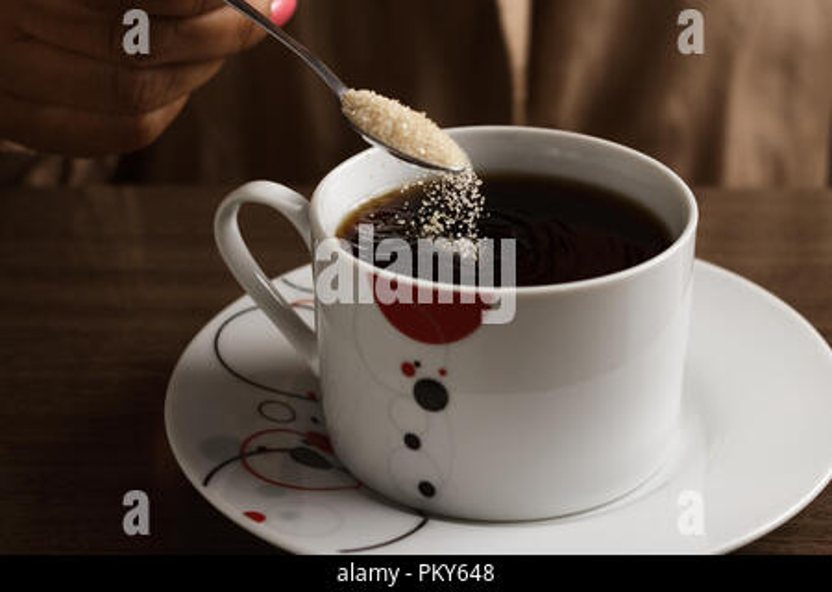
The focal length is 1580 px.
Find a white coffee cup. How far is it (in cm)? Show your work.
Position in the image: (496, 378)
Edges: (248, 293), (681, 374)
Apparent size = sqrt((681 - 248)**2 + (374 - 293)**2) = 441 px
Real size ~ 9.3 cm
Depth = focal length * real size / apparent size = 1580 * 9.3 / 441 = 33.3 cm
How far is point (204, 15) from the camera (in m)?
0.42
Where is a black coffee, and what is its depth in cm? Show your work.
Position in the image: (535, 226)
Edges: (350, 215), (672, 241)
Apparent size = sqrt((672 - 350)**2 + (241 - 215)**2) = 323 px
Real size ~ 7.5 cm
Depth = focal length * real size / apparent size = 1580 * 7.5 / 323 = 36.7 cm
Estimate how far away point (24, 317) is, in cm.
43.7
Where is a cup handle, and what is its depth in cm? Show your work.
Position in the image: (254, 271)
Edges: (244, 185), (315, 374)
Apparent size = sqrt((315 - 244)**2 + (374 - 185)**2) = 202 px
Real size ~ 4.8 cm
Depth = focal length * real size / apparent size = 1580 * 4.8 / 202 = 37.5 cm
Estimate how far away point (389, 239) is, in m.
0.36
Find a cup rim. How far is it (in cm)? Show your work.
Position in the image: (524, 289)
Edges: (313, 226), (697, 215)
Apparent size = sqrt((697 - 313)**2 + (226 - 215)**2) = 384 px
Real size ~ 8.3 cm
Depth = focal length * real size / apparent size = 1580 * 8.3 / 384 = 34.2 cm
